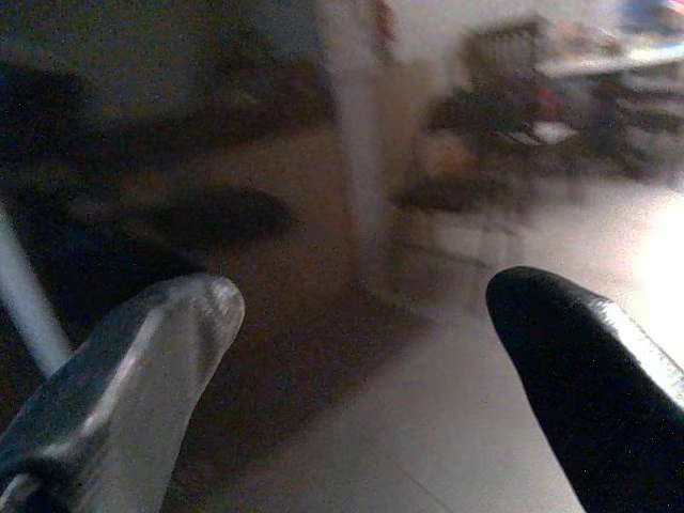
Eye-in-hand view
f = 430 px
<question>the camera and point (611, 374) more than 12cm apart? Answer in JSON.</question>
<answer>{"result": false}</answer>
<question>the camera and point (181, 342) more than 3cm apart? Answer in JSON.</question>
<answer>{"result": true}</answer>
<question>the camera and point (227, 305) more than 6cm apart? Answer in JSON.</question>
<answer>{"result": true}</answer>
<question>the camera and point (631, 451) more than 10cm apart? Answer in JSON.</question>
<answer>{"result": false}</answer>
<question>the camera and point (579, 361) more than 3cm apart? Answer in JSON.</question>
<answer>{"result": true}</answer>
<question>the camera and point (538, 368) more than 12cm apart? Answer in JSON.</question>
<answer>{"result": false}</answer>
